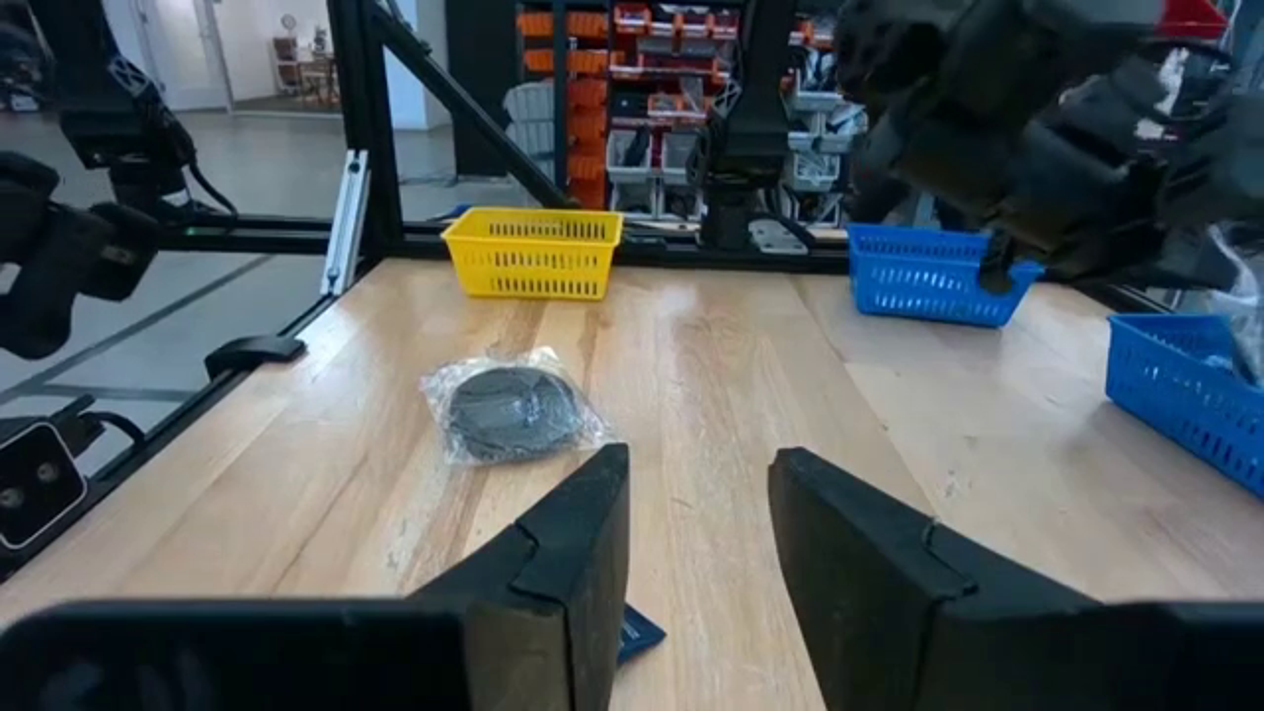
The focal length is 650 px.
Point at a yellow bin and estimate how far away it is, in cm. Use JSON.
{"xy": [528, 253], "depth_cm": 55.9}
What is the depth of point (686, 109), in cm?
221.2
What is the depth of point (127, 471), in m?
0.334
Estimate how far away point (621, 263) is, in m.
0.676
